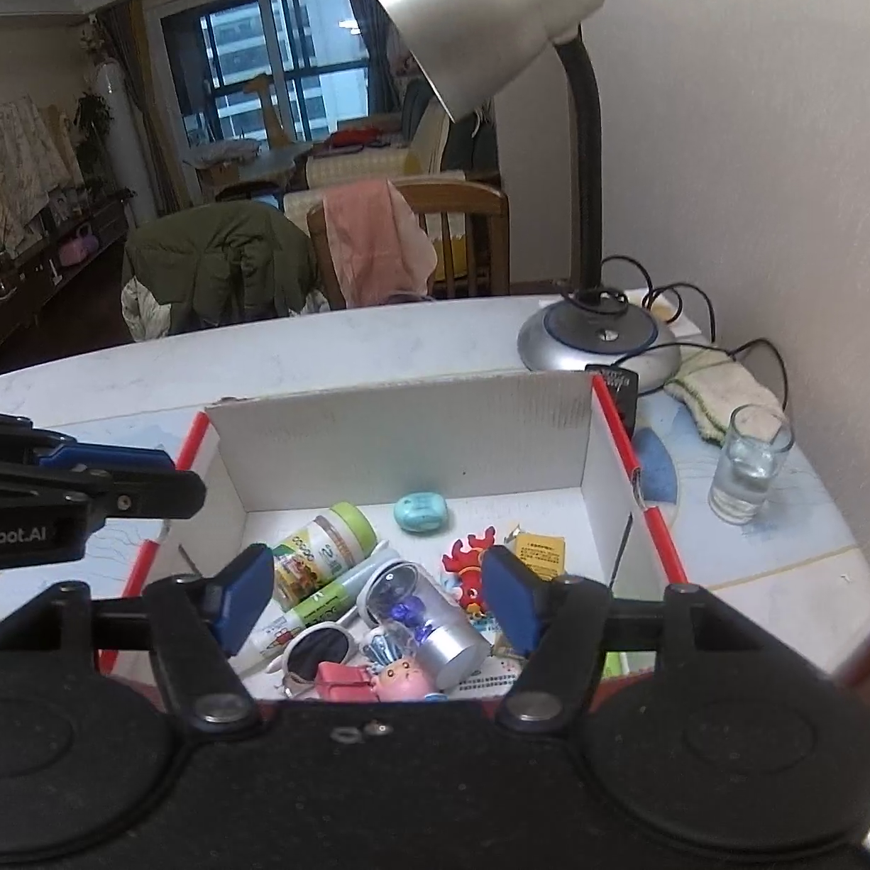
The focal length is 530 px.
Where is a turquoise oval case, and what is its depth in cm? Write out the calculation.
Pixel: (421, 512)
Edges: (393, 515), (449, 512)
Size in the image = √((449 - 393)² + (515 - 512)²) = 56 px
True size ≈ 4.0 cm
Distance = focal length · true size / size in the image = 530 · 4.0 / 56 = 37.9 cm
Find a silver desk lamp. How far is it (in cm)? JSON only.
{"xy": [601, 335], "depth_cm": 50.5}
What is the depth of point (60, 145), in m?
3.262
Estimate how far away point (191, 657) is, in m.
0.067
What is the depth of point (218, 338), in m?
0.689
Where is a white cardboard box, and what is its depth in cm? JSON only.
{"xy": [392, 438], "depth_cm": 37.6}
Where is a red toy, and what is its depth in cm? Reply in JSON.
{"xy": [466, 573], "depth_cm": 30.3}
